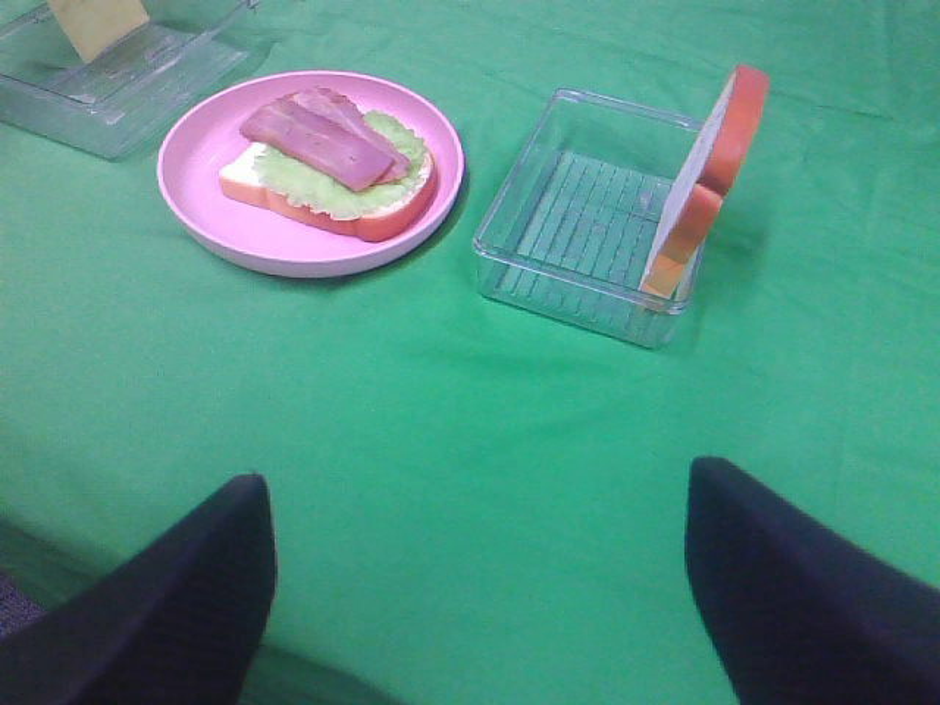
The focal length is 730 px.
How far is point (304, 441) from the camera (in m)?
0.395
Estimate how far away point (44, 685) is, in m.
0.064
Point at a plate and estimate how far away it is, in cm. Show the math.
Pixel: (256, 238)
Opposite edges: (157, 174), (463, 174)
Size in pixels = 463 - 157 = 306 px
True size: about 20.3 cm
Depth = focal length * true size / size in pixels = 730 * 20.3 / 306 = 48.4 cm
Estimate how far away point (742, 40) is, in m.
0.709
